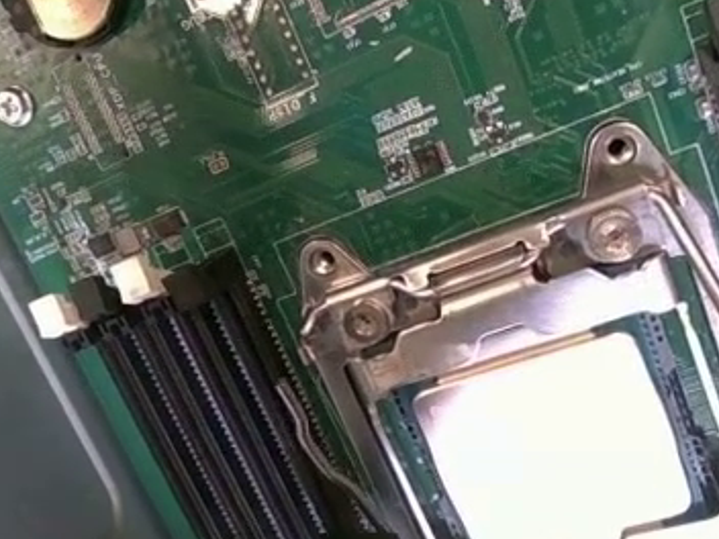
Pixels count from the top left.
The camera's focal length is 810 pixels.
Depth estimate for the cpu cover at x=497, y=297, please. No need to be exact. -> 14 centimetres.
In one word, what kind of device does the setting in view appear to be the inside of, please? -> Computer
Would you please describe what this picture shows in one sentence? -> The picture shows a close-up of a green circuit board with a shiny processor held in a metal socket frame at the lower right and a row of dark memory slots with black and white end clips at the lower left.
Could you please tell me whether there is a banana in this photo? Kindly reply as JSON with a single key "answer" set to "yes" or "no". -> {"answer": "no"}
please estimate depth for pixel x=362, y=401
No need to be exact. -> 16 centimetres.
